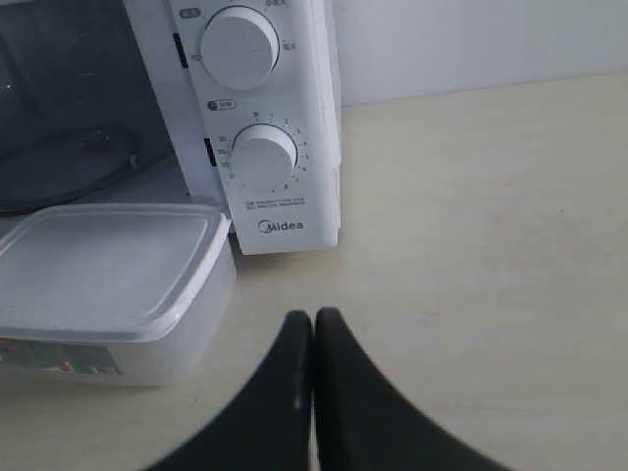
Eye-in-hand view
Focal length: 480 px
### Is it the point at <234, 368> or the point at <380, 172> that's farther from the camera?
point at <380, 172>

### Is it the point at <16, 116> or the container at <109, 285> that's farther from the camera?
point at <16, 116>

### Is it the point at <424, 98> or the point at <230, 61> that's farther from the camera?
point at <424, 98>

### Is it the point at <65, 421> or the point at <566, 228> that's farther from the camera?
point at <566, 228>

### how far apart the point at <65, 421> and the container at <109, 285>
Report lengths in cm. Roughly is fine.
9

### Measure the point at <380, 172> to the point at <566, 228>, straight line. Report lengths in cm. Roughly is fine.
18

